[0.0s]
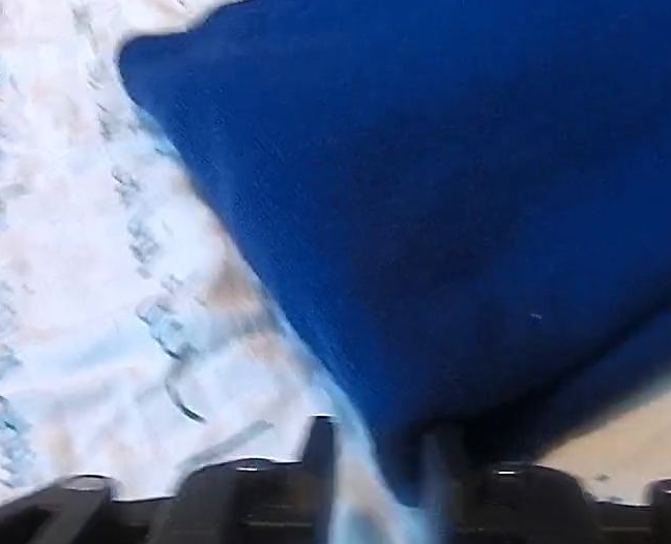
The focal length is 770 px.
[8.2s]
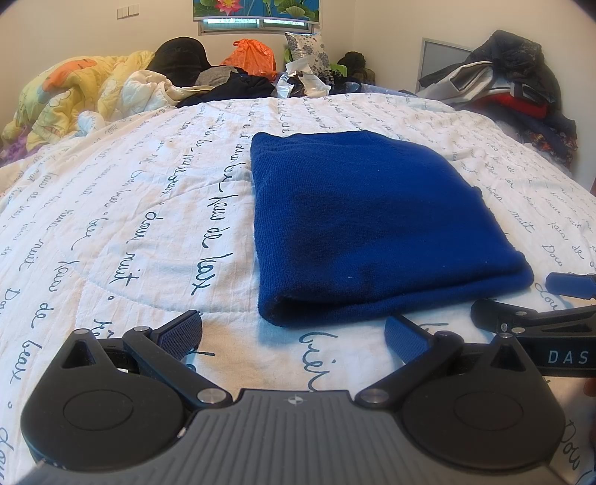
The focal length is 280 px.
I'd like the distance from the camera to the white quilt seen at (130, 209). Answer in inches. 9.2
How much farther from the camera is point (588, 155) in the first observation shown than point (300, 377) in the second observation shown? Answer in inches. 3.2
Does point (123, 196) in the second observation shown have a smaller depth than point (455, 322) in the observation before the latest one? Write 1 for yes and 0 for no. 0
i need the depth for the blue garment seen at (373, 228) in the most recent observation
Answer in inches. 7.1
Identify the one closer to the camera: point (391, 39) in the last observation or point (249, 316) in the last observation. point (249, 316) in the last observation
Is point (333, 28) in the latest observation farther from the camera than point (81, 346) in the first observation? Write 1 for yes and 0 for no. 1
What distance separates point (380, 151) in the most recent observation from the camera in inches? 10.5
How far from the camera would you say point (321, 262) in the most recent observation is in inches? 6.1
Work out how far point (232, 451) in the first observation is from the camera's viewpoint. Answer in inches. 7.8
